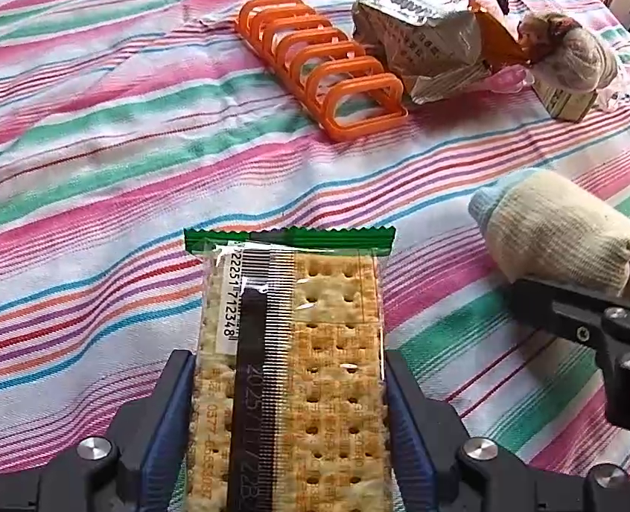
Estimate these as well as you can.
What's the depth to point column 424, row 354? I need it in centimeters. Depth: 15.8 cm.
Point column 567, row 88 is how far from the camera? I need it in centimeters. 24.1 cm or so.
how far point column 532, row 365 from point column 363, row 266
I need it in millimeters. About 90 mm, straight-line.
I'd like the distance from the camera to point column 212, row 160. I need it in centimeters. 20.2 cm.
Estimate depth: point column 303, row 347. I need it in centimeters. The depth is 11.1 cm.
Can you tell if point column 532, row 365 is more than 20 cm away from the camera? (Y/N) N
